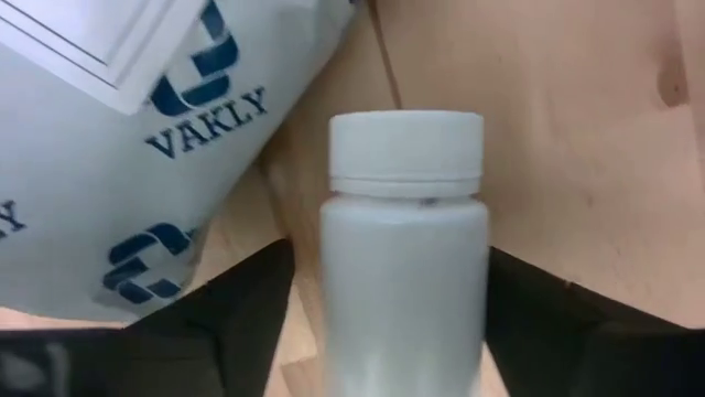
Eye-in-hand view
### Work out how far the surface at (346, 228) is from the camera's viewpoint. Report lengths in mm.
80 millimeters.

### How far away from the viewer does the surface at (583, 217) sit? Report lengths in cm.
10.7 centimeters.

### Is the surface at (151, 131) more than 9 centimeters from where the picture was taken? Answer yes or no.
No.

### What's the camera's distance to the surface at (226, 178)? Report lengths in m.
0.079 meters.

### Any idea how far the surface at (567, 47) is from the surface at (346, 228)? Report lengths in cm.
8.1 centimeters.

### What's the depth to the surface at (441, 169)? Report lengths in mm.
77 millimeters.

